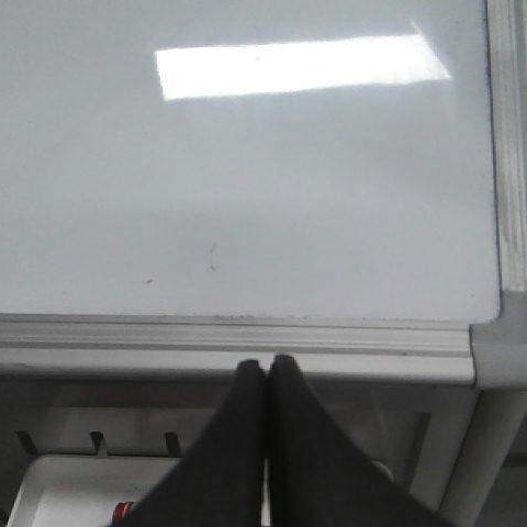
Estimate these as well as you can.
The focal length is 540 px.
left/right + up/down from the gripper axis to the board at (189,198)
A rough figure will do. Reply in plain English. To center the board at (189,198) on the tool axis, the gripper moves 3 cm left and 2 cm up.
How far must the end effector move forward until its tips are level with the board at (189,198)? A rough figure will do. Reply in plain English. Projected onto the approach axis, the distance from the fingertips to the board at (189,198) comes to 9 cm.
